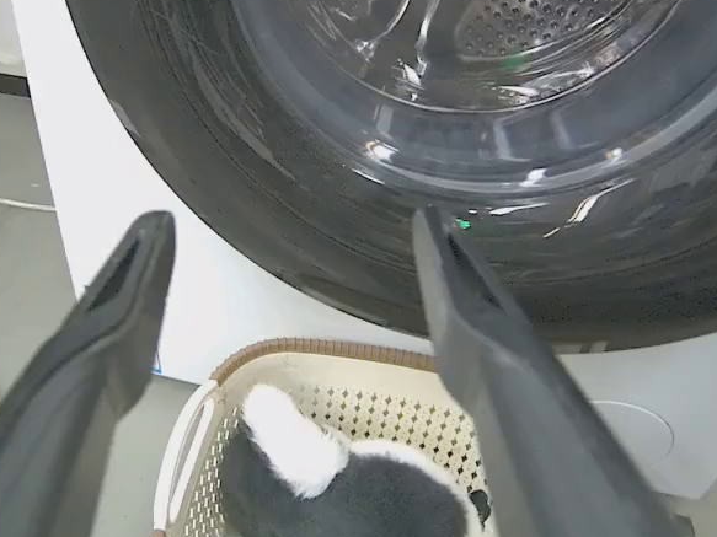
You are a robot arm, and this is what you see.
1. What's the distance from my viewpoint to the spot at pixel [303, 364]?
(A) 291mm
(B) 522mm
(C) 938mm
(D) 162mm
B
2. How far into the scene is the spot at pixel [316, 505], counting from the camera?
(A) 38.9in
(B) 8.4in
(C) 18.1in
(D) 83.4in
C
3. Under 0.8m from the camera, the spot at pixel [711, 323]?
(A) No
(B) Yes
B
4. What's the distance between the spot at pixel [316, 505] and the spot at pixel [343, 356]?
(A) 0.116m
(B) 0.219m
A
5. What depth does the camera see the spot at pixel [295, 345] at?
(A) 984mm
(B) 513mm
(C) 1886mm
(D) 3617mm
B
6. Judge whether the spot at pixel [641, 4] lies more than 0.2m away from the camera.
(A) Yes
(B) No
A
